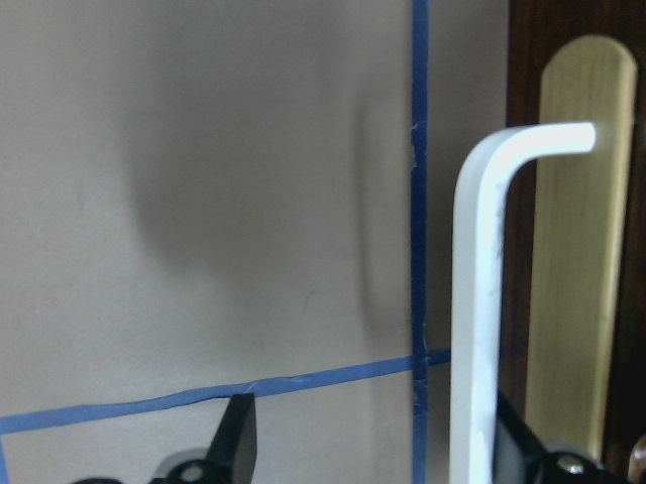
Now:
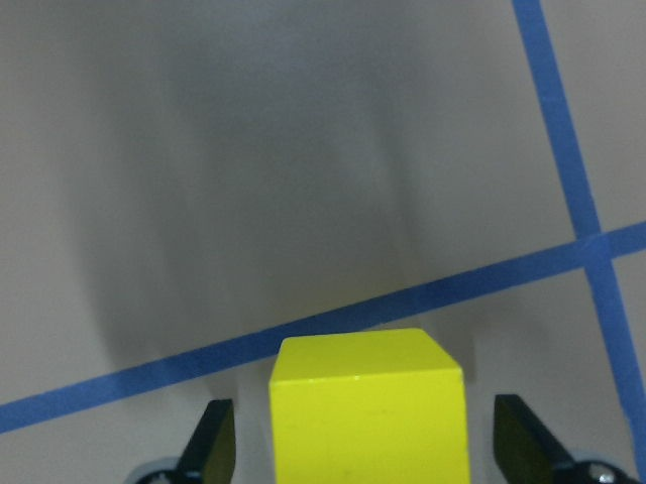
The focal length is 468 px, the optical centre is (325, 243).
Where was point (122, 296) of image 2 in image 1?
out of view
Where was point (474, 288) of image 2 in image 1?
out of view
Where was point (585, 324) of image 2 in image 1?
out of view
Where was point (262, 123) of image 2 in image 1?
out of view
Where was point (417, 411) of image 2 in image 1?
out of view
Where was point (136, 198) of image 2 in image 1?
out of view
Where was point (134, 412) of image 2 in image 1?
out of view
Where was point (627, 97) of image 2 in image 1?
out of view
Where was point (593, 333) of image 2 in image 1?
out of view
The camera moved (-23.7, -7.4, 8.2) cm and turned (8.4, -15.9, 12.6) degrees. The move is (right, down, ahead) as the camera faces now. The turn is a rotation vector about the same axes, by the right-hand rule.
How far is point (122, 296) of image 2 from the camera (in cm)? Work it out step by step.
Match in image 1: out of view, so can't triangulate
Depth by eye ≈ 16.6 cm
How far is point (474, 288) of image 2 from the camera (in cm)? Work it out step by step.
Match in image 1: out of view, so can't triangulate
Depth by eye ≈ 16.8 cm
